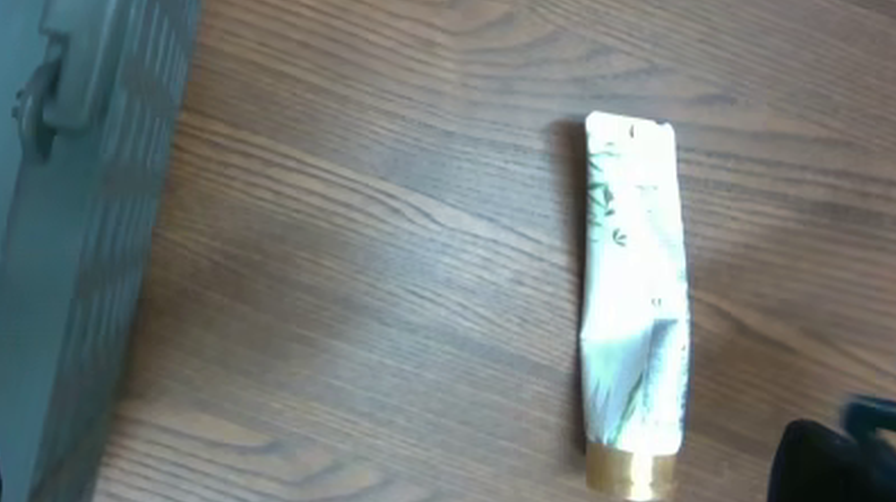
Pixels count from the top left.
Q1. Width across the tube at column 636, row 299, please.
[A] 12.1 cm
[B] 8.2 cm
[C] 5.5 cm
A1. [C] 5.5 cm

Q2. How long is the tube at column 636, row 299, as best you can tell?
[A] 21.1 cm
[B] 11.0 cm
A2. [A] 21.1 cm

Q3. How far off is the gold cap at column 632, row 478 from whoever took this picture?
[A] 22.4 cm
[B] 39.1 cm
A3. [B] 39.1 cm

